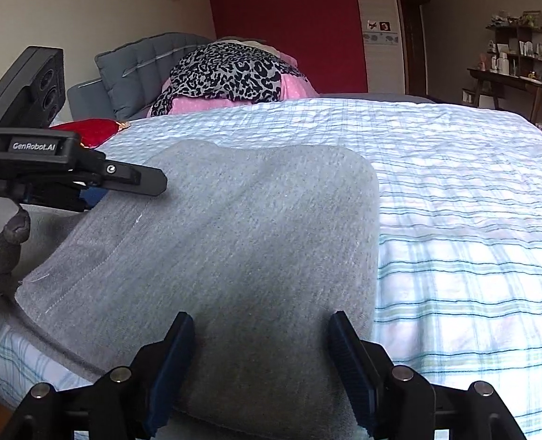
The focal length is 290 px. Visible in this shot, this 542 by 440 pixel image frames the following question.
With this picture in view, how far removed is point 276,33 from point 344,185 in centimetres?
360.4

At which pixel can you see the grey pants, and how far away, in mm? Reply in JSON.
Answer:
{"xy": [243, 239], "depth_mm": 169}

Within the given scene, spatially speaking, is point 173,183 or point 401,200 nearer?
point 173,183

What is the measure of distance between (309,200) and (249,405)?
134mm

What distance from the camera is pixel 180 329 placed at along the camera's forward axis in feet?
0.316

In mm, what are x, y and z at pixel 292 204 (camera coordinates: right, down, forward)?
(14, -10, 191)

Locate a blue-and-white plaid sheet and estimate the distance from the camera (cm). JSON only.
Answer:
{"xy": [498, 239], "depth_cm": 17.2}

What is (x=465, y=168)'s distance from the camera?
0.329 m

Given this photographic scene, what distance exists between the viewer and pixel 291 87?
1.094m

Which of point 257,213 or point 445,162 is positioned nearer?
point 257,213

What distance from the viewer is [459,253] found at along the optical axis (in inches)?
6.39

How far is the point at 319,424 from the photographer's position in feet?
0.257

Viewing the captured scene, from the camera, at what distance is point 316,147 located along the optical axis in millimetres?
246

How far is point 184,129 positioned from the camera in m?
0.706

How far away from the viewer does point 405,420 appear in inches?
2.00

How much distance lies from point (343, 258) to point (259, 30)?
3.739m

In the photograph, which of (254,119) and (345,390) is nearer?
(345,390)

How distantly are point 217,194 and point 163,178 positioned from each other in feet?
0.162

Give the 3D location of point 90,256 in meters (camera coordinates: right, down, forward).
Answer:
(-0.122, 0.023, 0.168)
